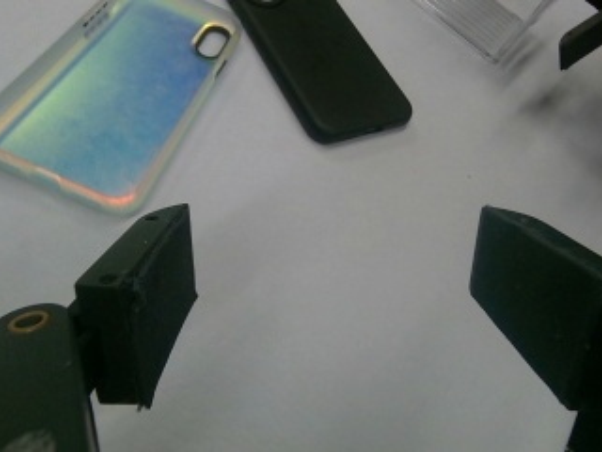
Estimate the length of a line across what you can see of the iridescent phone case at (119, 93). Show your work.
Actual span: about 8.1 cm
Opposite edges: (47, 50), (186, 132)
Span in the image = sqrt((186 - 47)^2 + (132 - 50)^2) = 161 px
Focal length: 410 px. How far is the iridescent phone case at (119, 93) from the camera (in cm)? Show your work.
Distance = focal length * actual span / span in the image = 410 * 8.1 / 161 = 20.6 cm
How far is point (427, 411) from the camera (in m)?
0.180
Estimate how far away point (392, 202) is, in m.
0.229
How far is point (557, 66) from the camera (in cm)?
36.1
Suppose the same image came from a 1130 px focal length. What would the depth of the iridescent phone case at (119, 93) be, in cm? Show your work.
Distance = focal length * actual span / span in the image = 1130 * 8.1 / 161 = 56.9 cm
